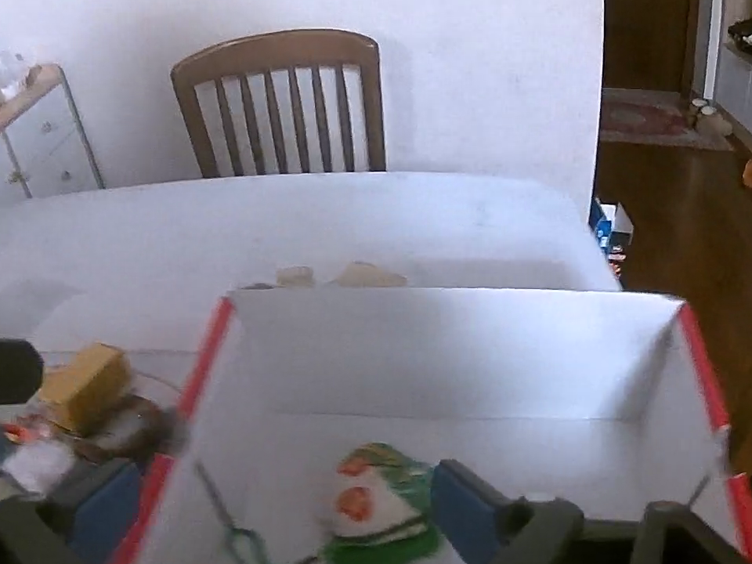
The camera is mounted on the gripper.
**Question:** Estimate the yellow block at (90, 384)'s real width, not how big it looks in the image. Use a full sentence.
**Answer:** A gripper closing on the yellow block at (90, 384) needs an opening of about 1.9 in.

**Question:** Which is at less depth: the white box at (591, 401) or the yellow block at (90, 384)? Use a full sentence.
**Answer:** Looking at the white box at (591, 401) and the yellow block at (90, 384), what sits nearer the lens is the white box.

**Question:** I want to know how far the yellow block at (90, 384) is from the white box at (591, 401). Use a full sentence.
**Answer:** From the yellow block at (90, 384) to the white box at (591, 401) it is 14.3 in.

